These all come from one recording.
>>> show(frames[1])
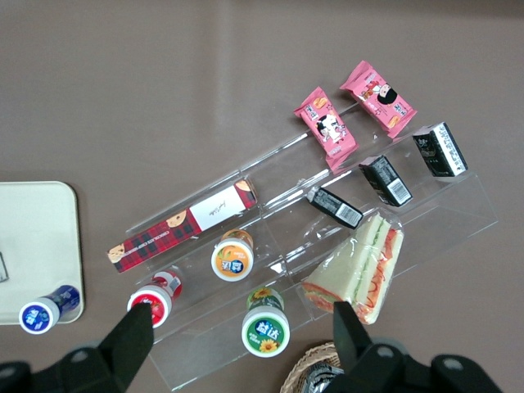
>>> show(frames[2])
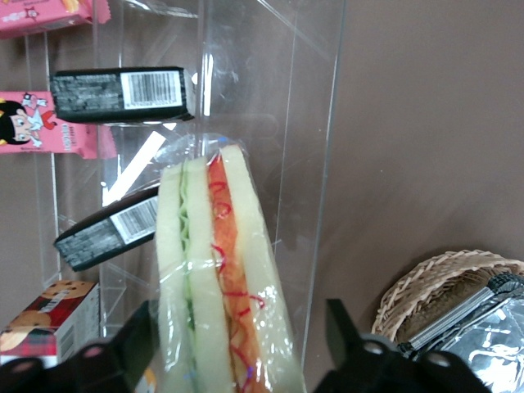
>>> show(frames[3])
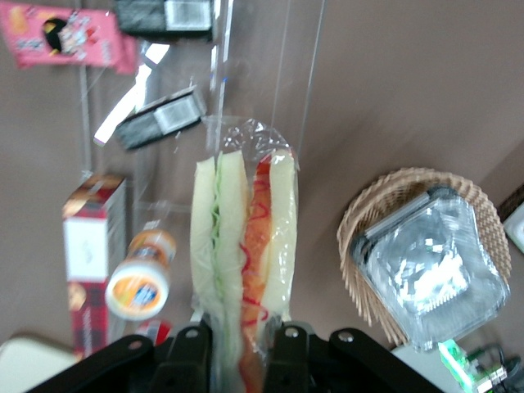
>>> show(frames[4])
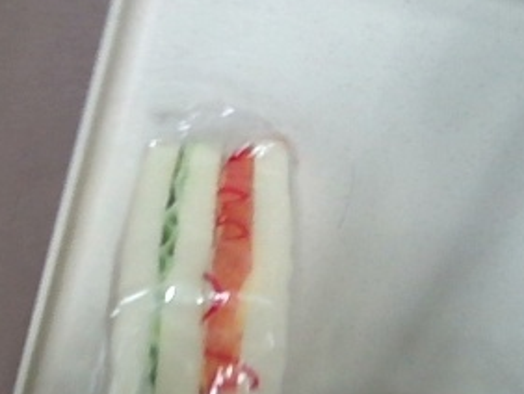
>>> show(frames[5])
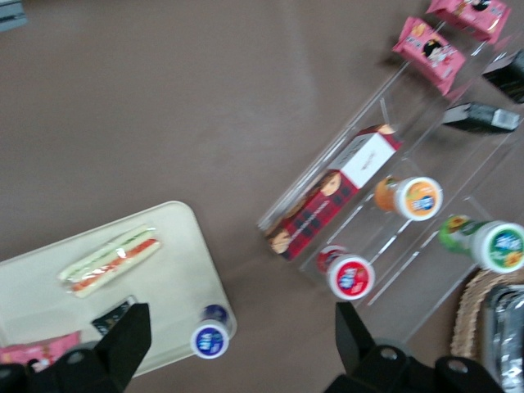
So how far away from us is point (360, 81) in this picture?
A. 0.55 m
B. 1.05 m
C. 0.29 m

A

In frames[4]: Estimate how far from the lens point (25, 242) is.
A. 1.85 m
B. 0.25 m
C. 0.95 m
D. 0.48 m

B

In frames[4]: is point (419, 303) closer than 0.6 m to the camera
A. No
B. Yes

B

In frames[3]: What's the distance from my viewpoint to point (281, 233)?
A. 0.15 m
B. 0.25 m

A

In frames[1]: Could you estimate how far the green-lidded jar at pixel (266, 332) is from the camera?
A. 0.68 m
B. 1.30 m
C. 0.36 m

C

